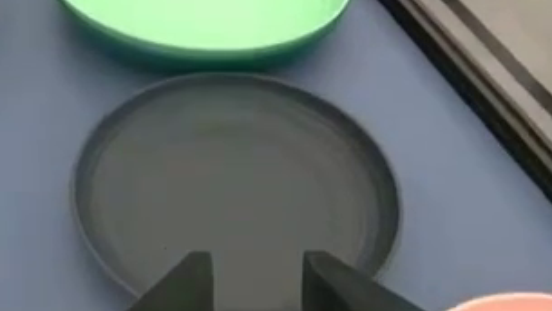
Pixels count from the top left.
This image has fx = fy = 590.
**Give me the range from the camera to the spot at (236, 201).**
The distance between the lens and the spot at (236, 201) is 36.0 cm.

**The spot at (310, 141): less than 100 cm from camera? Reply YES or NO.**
YES

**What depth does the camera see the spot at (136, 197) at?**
The camera sees the spot at (136, 197) at a depth of 34.9 cm.

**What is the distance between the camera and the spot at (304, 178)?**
The range from the camera to the spot at (304, 178) is 38.2 cm.

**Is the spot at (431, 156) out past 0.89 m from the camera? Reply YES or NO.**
NO

